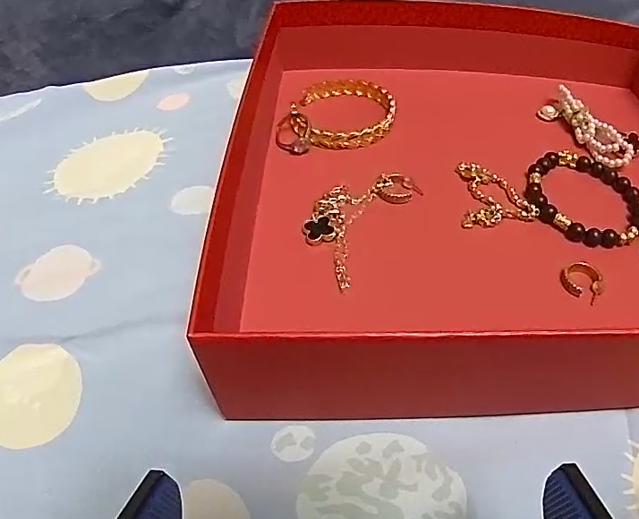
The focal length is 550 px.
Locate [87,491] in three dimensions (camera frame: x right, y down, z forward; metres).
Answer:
(-0.080, 0.075, 0.163)

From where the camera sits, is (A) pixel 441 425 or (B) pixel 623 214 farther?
(B) pixel 623 214

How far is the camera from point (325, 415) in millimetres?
175

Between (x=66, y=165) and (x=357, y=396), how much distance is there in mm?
217

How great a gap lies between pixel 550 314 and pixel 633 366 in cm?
5.5

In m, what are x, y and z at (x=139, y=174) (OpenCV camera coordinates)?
(-0.093, -0.046, 0.276)

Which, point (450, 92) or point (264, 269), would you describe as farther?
point (450, 92)

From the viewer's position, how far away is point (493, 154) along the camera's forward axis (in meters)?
0.276

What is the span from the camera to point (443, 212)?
0.810 feet

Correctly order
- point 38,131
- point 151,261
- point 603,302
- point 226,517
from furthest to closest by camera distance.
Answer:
point 38,131
point 151,261
point 603,302
point 226,517

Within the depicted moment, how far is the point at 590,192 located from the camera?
0.834ft

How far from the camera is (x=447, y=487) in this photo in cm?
15.9

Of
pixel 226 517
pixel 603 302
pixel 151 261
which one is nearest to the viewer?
pixel 226 517

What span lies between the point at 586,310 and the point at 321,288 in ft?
0.355

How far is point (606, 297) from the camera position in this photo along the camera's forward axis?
0.688 feet

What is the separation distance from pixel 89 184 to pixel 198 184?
2.44 inches

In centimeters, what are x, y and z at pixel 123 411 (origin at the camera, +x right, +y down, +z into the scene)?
(-7.1, 5.2, 18.4)

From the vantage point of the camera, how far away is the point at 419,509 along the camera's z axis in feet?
0.509

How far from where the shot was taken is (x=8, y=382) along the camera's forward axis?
0.192 meters

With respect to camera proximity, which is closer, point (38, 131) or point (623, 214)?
point (623, 214)

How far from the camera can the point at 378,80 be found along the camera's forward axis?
326 millimetres

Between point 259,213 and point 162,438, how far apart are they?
0.367ft

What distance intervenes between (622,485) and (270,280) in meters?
0.153
